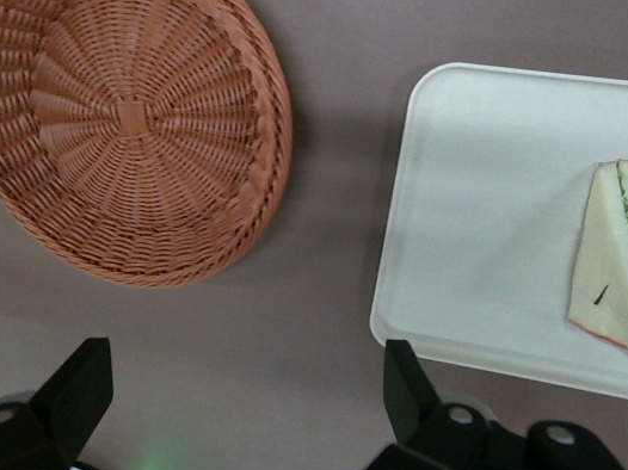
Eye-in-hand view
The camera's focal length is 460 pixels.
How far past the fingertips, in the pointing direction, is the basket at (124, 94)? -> 26.4 centimetres
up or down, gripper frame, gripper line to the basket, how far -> up: 9.9 centimetres
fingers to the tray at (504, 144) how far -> 28.8 centimetres
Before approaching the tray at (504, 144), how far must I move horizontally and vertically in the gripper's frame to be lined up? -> right: 18.6 centimetres, up: 5.8 centimetres
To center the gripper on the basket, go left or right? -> left
